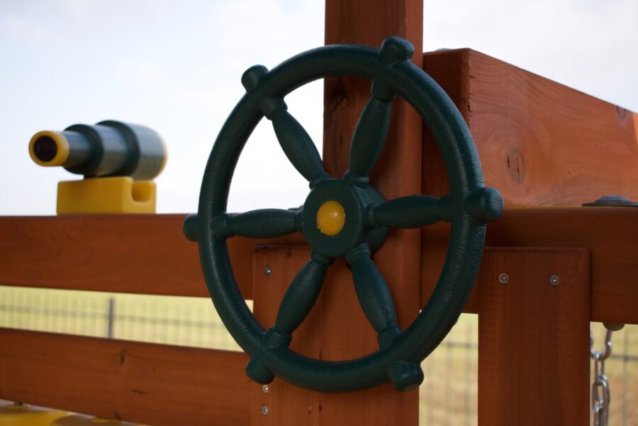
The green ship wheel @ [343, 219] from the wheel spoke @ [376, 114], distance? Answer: 0.13 m
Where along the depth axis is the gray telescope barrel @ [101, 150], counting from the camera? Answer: 2.23 m
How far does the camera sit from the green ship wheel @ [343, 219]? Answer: 1.41 m
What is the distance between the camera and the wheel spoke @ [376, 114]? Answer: 1.39 m
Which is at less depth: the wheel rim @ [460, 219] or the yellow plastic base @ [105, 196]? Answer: the wheel rim
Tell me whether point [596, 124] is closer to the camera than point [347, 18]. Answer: nope
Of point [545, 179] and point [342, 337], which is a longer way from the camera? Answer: point [545, 179]
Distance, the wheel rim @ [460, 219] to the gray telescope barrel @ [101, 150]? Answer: 1.09 m
